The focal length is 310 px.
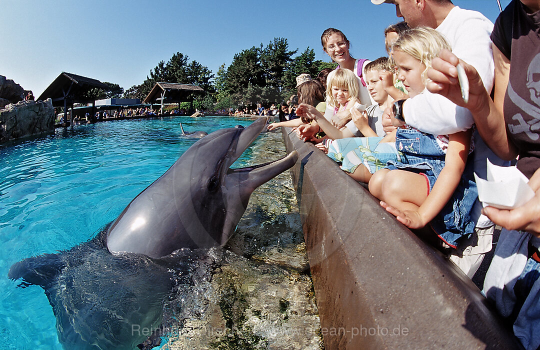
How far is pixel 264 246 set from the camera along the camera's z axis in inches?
109

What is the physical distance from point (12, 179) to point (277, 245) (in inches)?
260

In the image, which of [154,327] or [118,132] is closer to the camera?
[154,327]

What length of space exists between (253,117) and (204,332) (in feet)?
90.5

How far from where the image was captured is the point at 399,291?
108cm

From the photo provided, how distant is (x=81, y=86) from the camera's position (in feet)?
85.3

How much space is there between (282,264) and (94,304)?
4.38 feet

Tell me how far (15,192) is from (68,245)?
3042mm

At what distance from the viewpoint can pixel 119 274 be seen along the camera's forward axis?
221cm

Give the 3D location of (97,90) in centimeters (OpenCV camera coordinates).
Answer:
(-3408, -1667, 6116)

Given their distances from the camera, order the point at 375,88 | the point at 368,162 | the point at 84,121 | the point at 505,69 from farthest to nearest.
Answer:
1. the point at 84,121
2. the point at 375,88
3. the point at 368,162
4. the point at 505,69

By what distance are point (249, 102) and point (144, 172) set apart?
120ft

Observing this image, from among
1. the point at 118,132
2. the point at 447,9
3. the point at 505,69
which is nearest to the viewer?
the point at 505,69

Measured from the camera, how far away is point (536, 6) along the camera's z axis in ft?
3.77

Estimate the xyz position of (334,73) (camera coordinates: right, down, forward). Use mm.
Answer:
(784, -1236, 3773)

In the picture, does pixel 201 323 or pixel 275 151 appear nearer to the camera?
pixel 201 323

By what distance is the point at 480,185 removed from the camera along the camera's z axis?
2.55 ft

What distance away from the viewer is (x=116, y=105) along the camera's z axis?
38.1 metres

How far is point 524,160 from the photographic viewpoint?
121cm

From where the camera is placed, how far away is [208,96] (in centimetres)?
4875

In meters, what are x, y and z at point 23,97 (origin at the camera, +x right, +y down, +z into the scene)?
(-17.11, -5.37, 21.47)

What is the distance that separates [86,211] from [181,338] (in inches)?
136

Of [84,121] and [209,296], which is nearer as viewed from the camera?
[209,296]
